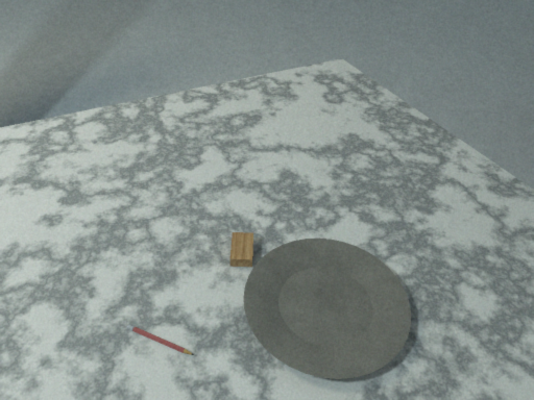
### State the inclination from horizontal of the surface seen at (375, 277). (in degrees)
13°.

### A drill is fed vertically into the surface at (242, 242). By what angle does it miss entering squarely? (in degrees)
0°.

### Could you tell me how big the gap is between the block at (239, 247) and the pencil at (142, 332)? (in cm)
15.5 centimeters.

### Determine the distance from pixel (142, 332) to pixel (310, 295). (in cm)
24.6 centimeters.

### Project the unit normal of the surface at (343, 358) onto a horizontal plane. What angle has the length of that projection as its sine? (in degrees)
14°.

